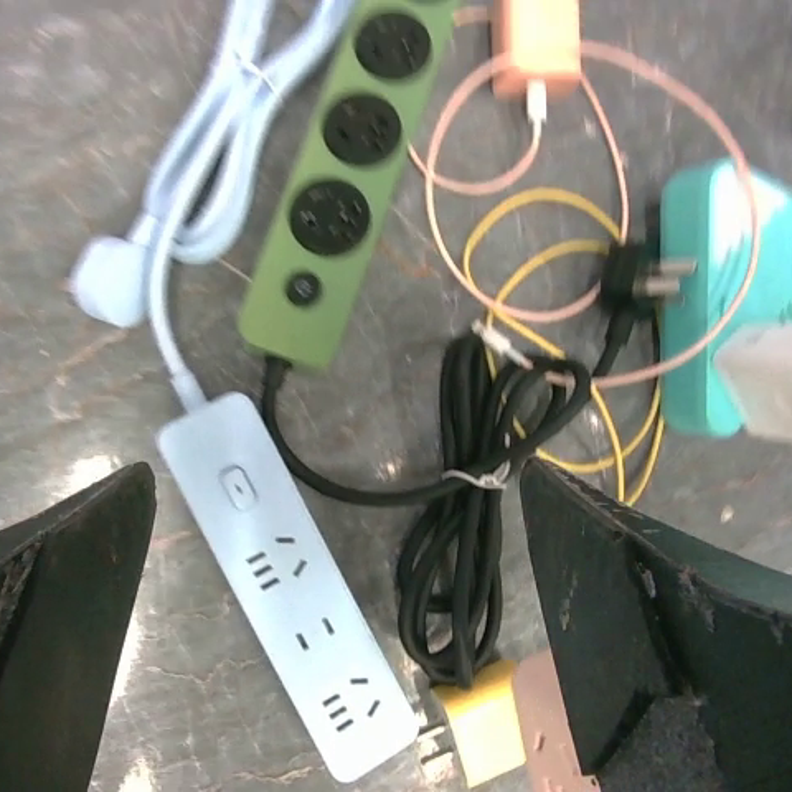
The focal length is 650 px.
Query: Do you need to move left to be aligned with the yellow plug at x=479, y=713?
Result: No.
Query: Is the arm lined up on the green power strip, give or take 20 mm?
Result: No.
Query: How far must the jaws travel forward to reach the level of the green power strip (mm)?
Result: Around 159 mm to go.
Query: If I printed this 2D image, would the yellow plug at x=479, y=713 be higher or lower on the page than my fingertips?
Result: In the 2D image, the yellow plug at x=479, y=713 appears lower than the fingertips.
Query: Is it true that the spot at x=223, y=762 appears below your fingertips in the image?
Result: Yes.
